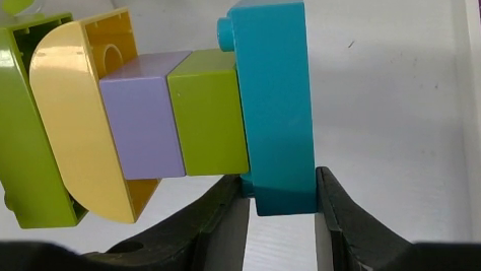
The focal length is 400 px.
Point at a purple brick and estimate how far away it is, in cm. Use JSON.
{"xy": [136, 90], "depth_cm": 10.9}
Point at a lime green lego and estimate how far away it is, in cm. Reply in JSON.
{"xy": [203, 83], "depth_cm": 10.8}
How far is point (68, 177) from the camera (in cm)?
11.9
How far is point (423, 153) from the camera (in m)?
0.286
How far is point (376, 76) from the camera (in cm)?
28.7
